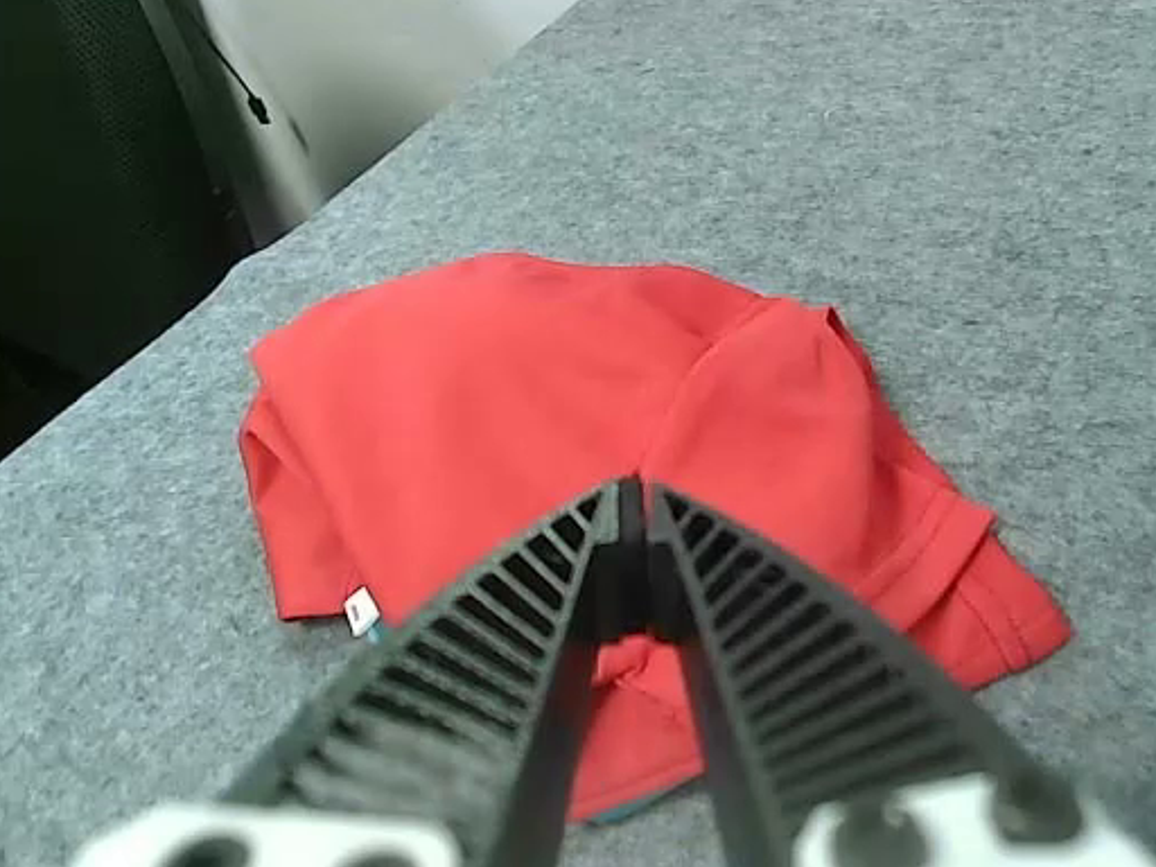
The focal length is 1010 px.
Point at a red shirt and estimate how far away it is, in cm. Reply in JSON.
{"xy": [445, 403], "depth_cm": 29.3}
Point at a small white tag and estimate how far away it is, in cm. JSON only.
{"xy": [360, 610], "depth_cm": 28.7}
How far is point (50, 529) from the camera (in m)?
0.368
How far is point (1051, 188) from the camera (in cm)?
38.4
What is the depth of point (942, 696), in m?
0.087
